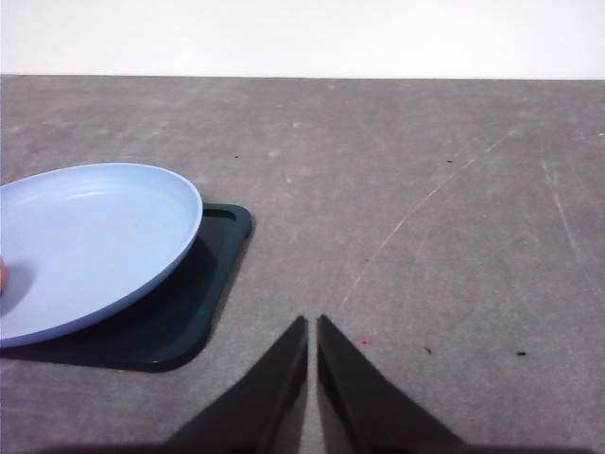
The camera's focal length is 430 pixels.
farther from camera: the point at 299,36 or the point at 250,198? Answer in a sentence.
Of the point at 299,36 and the point at 250,198, the more remote from the camera is the point at 299,36.
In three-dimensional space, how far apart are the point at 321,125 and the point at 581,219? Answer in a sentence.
As the crow flies, the point at 321,125 to the point at 581,219 is 30.3 cm.
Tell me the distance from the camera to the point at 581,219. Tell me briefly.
The camera depth at the point at 581,219 is 36.1 cm.
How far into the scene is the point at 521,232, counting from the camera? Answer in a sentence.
The point at 521,232 lies at roughly 34.8 cm from the camera.
